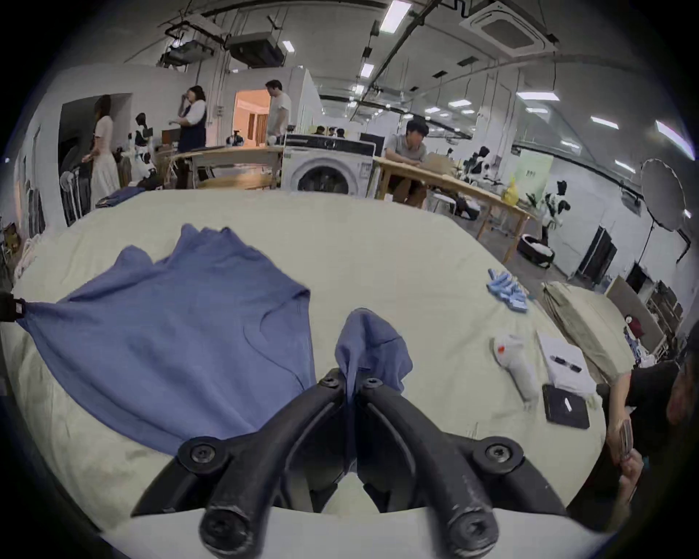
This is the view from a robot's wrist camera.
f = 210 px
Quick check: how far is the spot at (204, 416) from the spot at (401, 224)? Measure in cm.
72.2 cm
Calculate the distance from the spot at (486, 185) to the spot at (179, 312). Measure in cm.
449.5 cm
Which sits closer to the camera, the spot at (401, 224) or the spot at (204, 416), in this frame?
the spot at (204, 416)
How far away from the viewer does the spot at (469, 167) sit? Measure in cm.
345.4 cm
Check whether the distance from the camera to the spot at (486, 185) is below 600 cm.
yes
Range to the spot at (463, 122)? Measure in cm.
528.5 cm
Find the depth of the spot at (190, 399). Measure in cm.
15.1 cm
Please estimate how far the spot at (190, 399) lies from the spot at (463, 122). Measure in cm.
883.8 cm
